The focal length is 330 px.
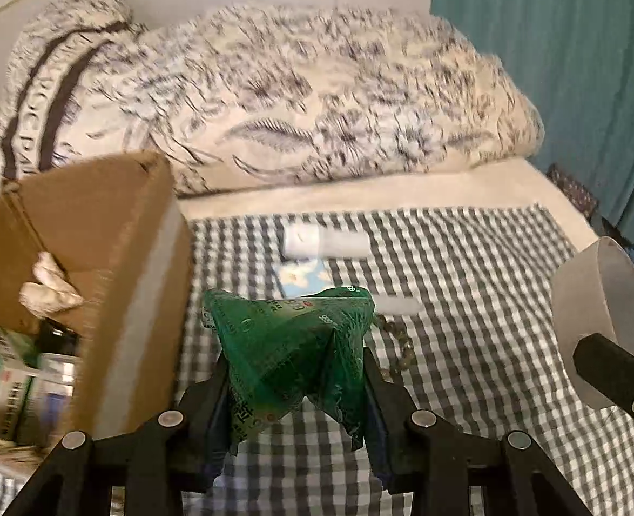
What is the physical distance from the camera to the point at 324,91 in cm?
47.2

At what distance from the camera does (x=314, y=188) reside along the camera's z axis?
50.1 centimetres

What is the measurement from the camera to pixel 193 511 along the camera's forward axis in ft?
0.603

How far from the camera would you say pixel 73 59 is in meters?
0.368

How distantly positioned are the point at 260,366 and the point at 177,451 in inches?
1.46

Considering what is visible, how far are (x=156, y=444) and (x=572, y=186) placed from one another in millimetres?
2040

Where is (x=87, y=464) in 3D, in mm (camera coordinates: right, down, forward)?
(-52, 48, 52)

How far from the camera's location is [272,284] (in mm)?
359

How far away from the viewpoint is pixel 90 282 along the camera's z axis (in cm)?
33.8

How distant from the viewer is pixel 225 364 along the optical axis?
0.335 feet

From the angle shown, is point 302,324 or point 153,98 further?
point 153,98

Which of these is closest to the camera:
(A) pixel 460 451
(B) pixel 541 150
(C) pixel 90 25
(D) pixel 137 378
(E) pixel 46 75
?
(A) pixel 460 451

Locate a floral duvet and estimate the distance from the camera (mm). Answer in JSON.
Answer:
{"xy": [308, 102], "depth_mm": 460}

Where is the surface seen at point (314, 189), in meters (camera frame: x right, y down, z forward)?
(-0.003, -0.105, 0.501)

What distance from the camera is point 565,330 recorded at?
10.9 cm

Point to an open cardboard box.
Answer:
(114, 248)

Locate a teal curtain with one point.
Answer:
[578, 64]

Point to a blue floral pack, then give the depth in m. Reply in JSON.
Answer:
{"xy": [303, 278], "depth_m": 0.342}

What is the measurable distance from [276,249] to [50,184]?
282 millimetres

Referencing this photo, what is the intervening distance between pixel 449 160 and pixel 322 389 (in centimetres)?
53.2

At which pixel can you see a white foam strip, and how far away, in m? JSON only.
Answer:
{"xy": [395, 305], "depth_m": 0.332}

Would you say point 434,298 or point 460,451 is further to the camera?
point 434,298

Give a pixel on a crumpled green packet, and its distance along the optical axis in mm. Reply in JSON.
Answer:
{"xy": [292, 340], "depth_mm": 99}
